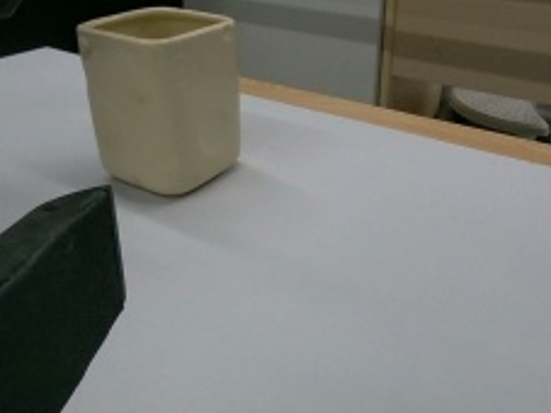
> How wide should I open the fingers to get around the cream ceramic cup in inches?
~3.8 inches
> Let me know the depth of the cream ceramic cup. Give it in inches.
~11.8 inches
